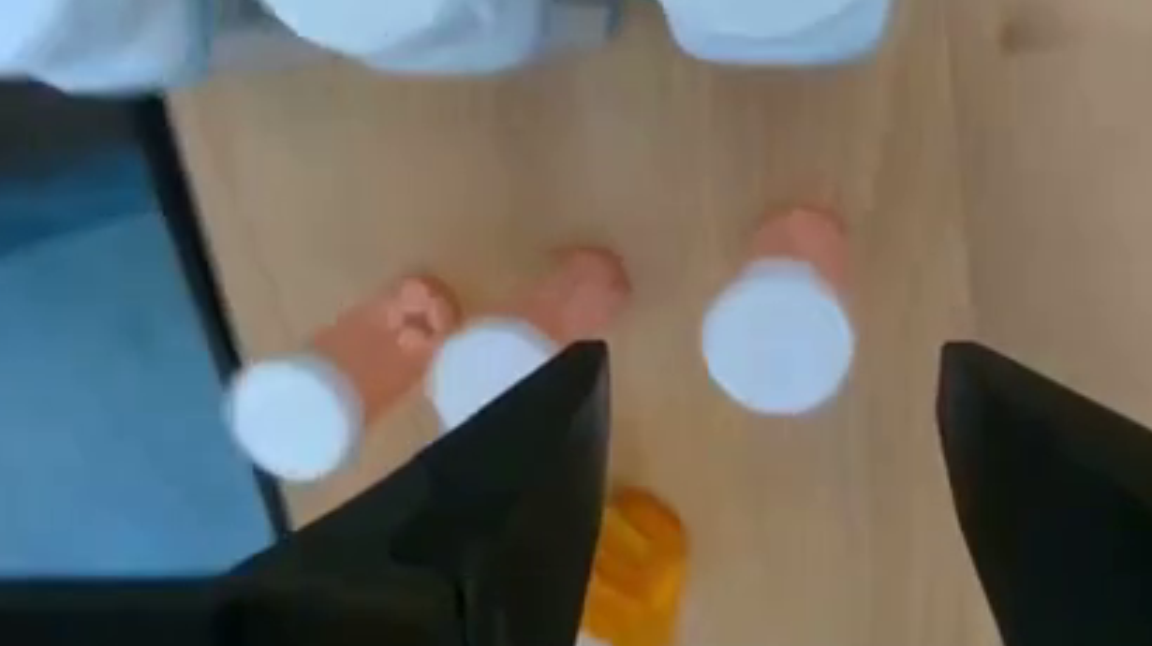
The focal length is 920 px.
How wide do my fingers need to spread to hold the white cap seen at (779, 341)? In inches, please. 1.0 in
